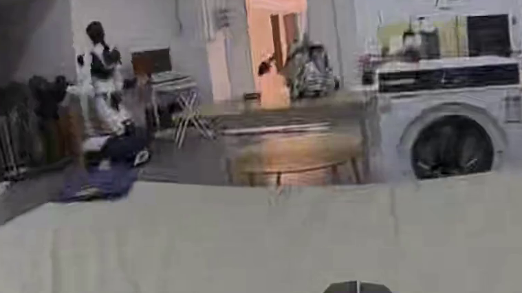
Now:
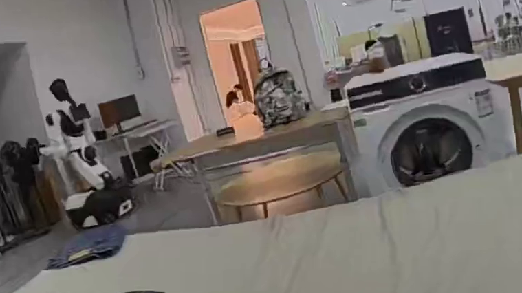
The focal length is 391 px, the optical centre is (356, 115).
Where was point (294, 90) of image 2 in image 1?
[326, 66]
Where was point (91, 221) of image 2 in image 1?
[105, 165]
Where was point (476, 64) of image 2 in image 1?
[512, 69]
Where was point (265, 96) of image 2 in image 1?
[296, 67]
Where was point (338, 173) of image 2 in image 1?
[356, 156]
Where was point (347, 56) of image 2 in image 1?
[385, 44]
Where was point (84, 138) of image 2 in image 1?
[112, 83]
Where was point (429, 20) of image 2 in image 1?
[472, 22]
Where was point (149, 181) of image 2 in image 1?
[170, 136]
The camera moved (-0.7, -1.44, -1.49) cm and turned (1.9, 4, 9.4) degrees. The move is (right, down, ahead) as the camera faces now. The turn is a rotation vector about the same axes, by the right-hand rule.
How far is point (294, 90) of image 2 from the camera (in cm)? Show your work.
Match in image 1: (326, 66)
Lens distortion: small
Without the rotation = (326, 66) rotated by (-1.9, -4, -9.4) degrees = (292, 87)
Disparity in y = 87 - 90 = -3 px, too small to triangulate
Depth ~ 188.5 cm
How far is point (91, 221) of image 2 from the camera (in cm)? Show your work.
Match in image 1: (105, 165)
Lens distortion: too large to triangulate
Depth ~ 324.2 cm
